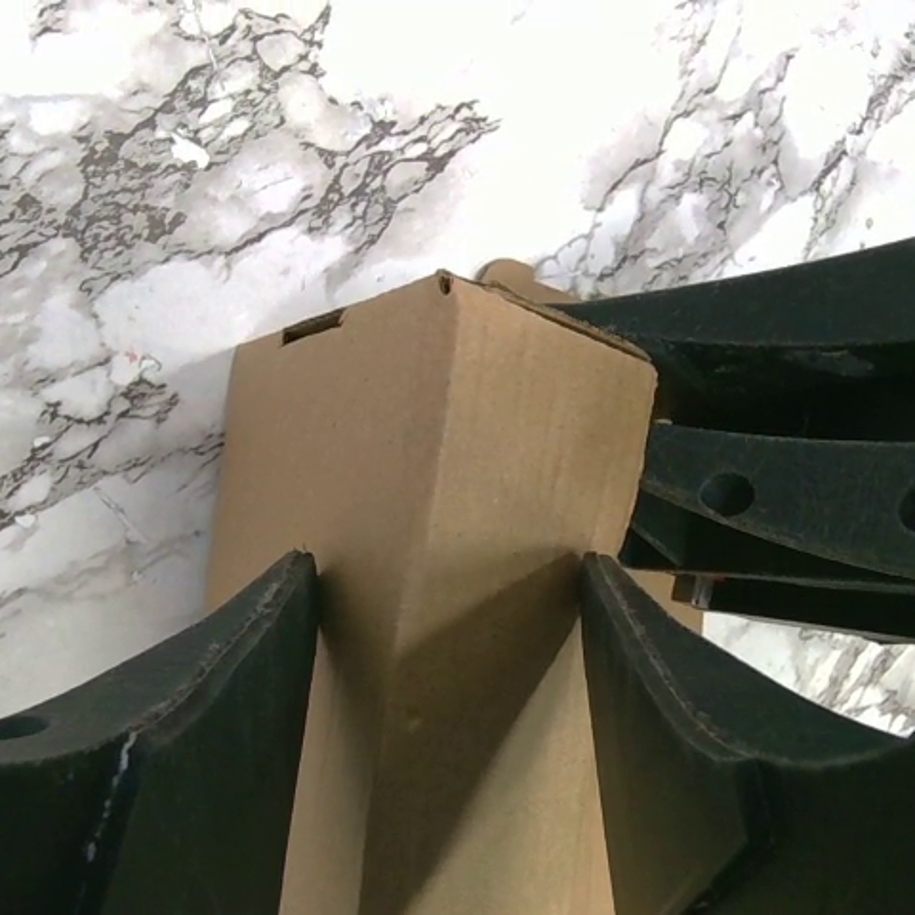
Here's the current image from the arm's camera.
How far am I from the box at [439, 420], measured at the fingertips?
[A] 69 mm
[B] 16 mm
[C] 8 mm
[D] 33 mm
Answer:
D
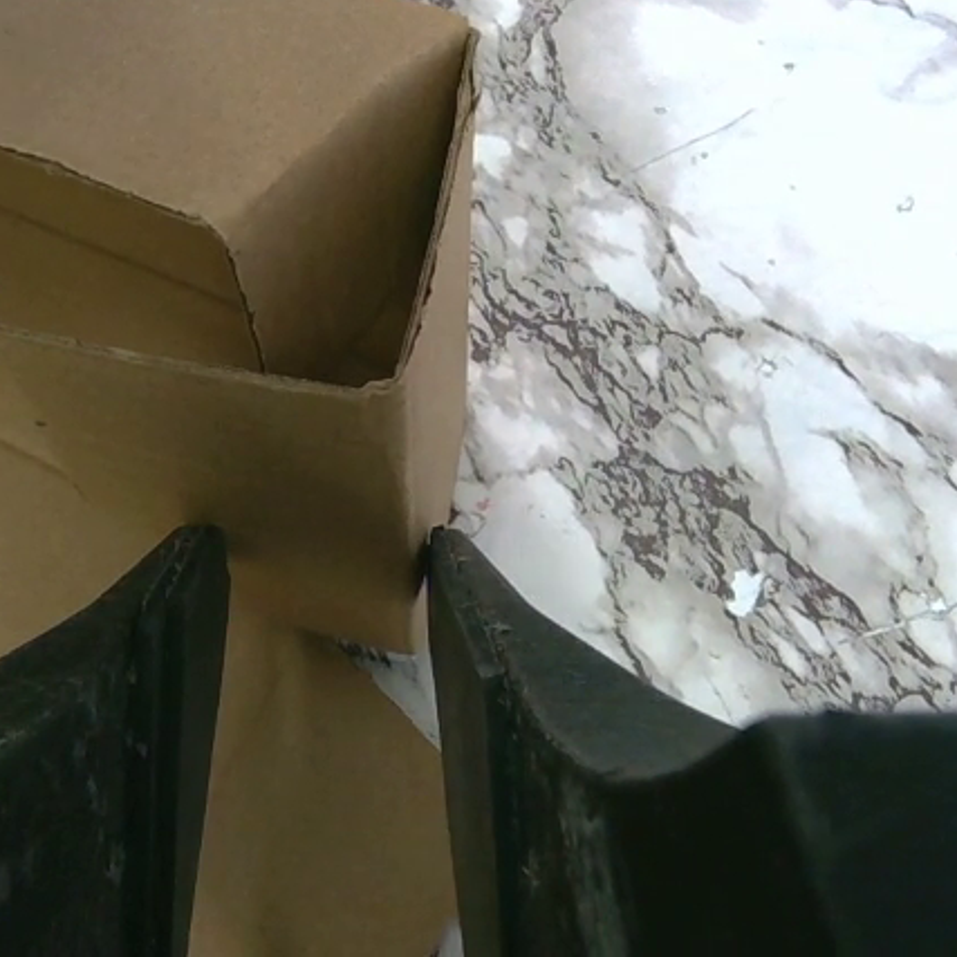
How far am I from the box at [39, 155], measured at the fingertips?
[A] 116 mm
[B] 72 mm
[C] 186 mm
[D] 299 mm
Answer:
B
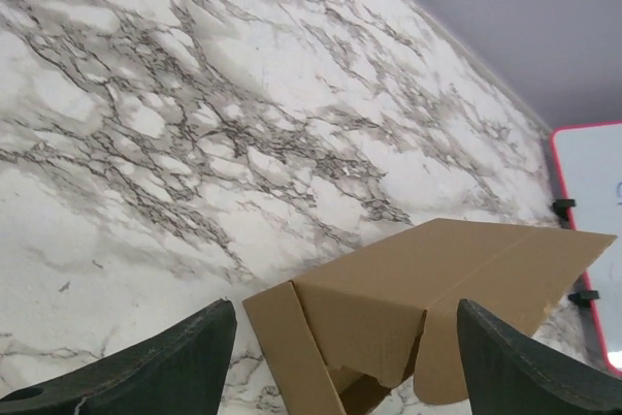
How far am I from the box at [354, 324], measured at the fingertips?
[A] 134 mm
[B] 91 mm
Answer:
B
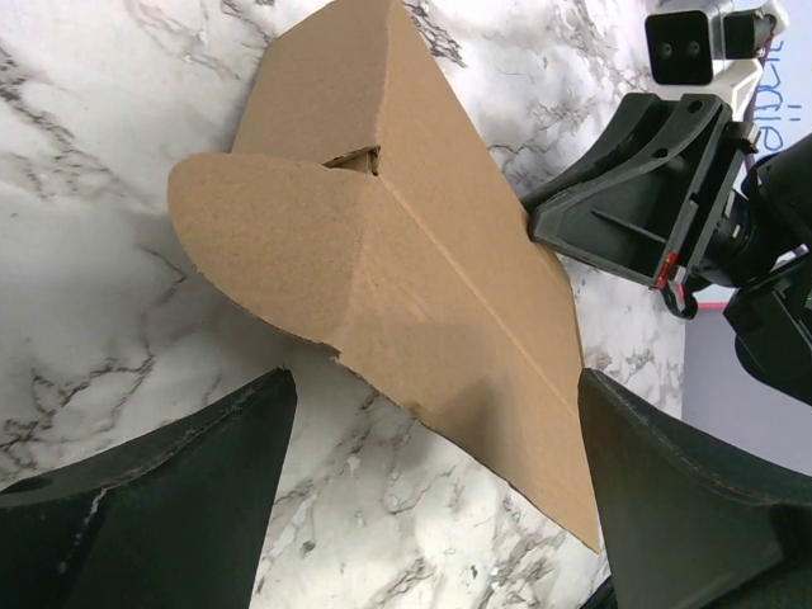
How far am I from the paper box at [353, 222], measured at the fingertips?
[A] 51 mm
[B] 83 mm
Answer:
A
